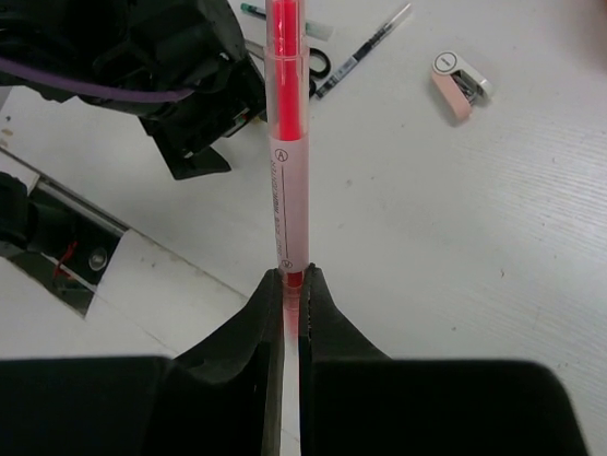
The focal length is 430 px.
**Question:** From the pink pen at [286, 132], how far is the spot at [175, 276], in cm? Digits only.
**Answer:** 45.3

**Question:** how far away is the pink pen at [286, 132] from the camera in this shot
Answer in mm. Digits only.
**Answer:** 101

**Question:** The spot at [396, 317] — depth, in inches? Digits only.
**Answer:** 16.4

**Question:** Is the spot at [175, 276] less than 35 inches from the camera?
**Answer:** Yes.

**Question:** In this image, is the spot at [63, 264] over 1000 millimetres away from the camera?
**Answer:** No.

